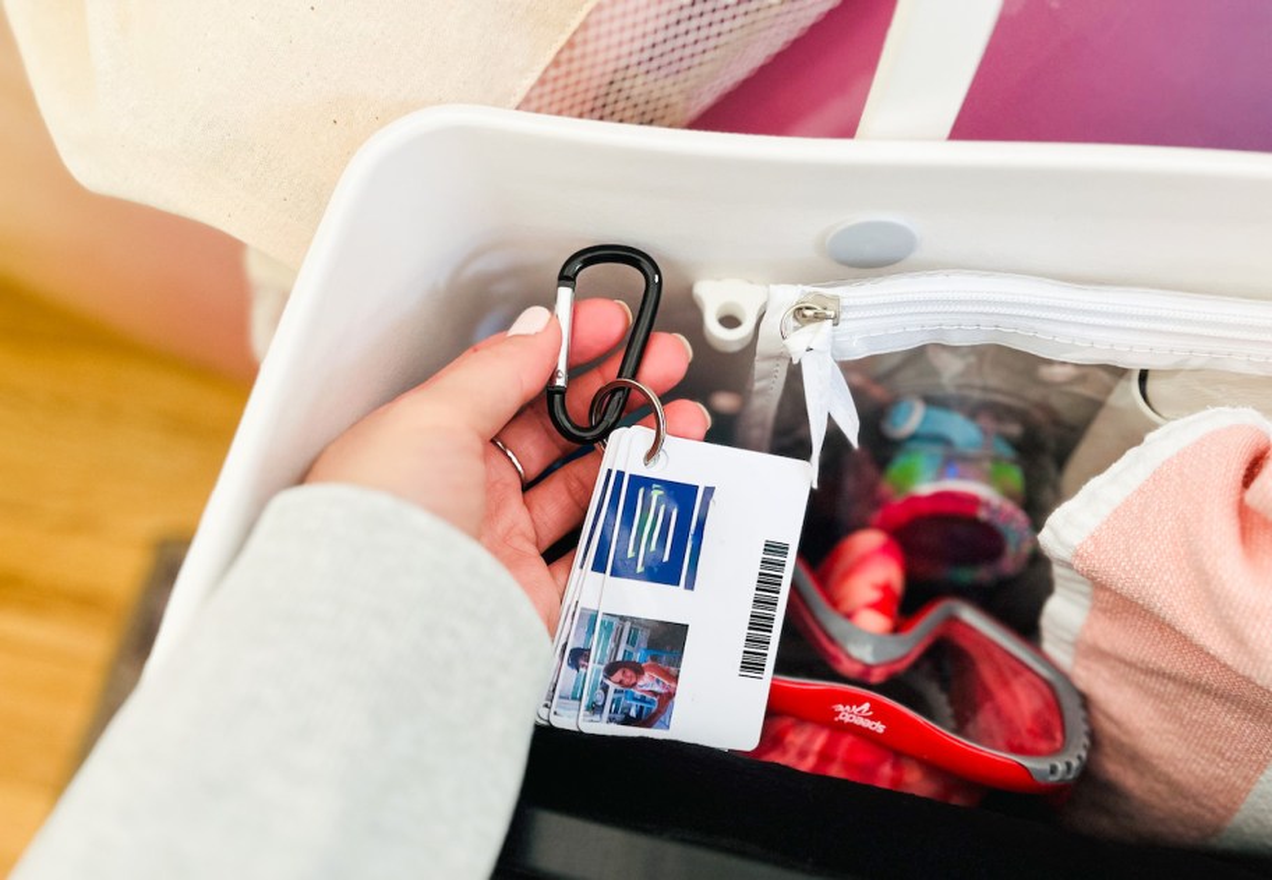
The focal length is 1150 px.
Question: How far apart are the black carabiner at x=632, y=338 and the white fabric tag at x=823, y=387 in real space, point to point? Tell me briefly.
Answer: Looks like 60 mm.

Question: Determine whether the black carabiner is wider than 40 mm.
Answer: no

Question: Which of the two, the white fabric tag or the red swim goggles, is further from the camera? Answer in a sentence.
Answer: The red swim goggles are further away.

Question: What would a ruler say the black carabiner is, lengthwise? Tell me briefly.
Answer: Somewhere around 62 mm.

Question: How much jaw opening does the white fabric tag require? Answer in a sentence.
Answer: My estimate is 13 mm.

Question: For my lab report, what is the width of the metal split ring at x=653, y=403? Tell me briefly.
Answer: 25 mm, roughly.

